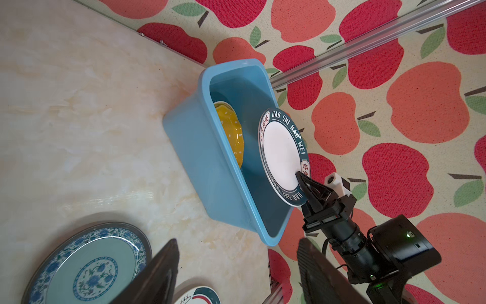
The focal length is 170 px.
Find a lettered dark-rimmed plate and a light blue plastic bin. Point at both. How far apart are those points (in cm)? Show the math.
Lettered dark-rimmed plate: pixel (284, 155), depth ≈ 35.0 cm
Light blue plastic bin: pixel (242, 202), depth ≈ 32.0 cm
Offset across the image ≈ 11.9 cm
Depth offset = 35.0 - 32.0 = 3.0 cm
Distance = √(offset across the image² + depth offset²) = √(11.9² + 3.0²) = 12.3 cm
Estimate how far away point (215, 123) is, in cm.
25.9
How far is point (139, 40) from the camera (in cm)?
37.2
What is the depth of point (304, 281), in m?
0.087
